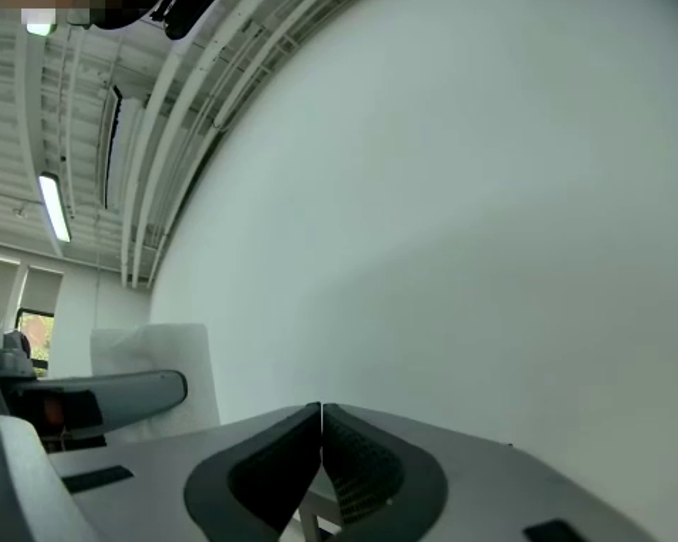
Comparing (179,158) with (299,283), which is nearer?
(299,283)

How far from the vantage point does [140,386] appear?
8.2cm

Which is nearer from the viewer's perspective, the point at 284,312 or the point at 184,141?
the point at 284,312

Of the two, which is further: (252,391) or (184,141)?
(184,141)

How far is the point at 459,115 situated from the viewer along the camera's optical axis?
20.6 cm

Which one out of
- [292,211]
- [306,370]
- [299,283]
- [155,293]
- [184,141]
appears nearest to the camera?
[306,370]

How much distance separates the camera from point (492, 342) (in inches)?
5.58

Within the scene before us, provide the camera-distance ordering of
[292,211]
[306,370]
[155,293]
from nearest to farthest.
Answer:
[306,370], [292,211], [155,293]

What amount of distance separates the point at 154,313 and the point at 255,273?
8.510 feet

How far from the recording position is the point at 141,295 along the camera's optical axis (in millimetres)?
2825

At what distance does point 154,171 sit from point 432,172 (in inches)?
79.24

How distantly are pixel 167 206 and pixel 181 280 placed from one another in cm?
132.0

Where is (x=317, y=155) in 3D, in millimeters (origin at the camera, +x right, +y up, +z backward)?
(-36, 210, -371)

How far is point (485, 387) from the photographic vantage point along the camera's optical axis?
5.29 inches

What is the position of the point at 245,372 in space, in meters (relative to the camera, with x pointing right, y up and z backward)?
(-0.173, -0.186, -0.348)

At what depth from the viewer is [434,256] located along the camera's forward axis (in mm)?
192

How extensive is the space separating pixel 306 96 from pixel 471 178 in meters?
0.552

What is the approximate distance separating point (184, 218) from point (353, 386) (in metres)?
1.926

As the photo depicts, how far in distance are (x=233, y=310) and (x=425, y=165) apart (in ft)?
1.440

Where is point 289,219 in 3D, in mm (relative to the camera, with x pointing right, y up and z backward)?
(-87, 92, -371)

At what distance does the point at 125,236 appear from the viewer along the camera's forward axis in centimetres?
178.8

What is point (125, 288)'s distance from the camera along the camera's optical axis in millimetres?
2667

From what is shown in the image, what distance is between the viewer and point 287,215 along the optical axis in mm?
380
